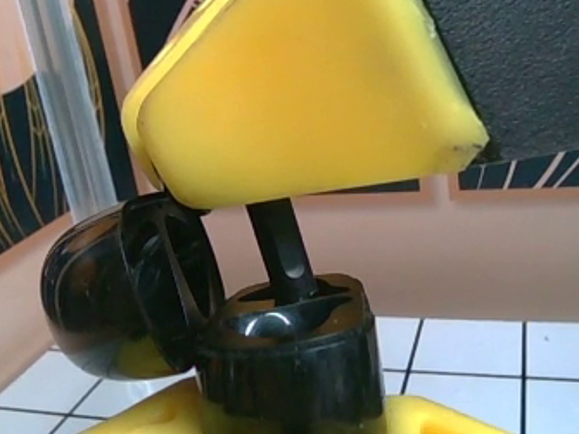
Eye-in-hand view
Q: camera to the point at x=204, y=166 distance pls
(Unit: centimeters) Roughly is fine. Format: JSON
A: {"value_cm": 8}
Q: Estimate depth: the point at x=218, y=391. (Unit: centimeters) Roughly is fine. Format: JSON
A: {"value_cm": 7}
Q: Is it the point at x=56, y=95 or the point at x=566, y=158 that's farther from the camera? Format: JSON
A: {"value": "point at x=56, y=95"}
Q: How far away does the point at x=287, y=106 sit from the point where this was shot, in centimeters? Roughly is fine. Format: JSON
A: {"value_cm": 8}
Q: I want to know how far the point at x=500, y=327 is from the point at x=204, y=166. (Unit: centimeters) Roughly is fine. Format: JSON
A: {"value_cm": 64}
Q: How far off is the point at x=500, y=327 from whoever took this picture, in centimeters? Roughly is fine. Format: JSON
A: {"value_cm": 67}
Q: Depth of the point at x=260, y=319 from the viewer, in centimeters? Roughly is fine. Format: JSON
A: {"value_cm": 8}
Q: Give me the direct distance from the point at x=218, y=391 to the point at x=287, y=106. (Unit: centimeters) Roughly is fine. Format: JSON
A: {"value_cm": 3}
